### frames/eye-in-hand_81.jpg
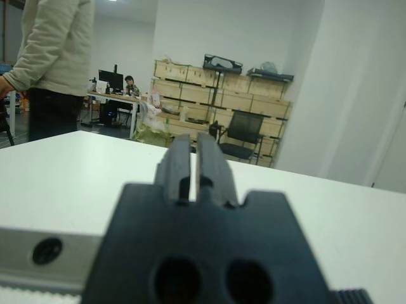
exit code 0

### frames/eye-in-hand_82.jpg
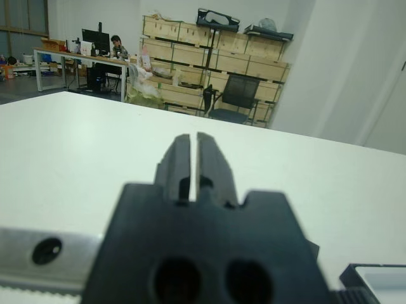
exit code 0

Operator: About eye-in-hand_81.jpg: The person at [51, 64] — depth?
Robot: 0.77 m or so.
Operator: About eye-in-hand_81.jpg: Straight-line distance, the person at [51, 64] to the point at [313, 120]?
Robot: It's about 2.73 m.
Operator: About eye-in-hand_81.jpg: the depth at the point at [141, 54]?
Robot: The depth is 3.84 m.
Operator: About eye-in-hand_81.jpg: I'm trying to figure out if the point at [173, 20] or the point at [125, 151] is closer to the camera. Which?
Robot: Going with the point at [125, 151].
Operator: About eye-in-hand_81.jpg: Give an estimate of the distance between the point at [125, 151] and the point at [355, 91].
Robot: Around 2.81 m, point to point.
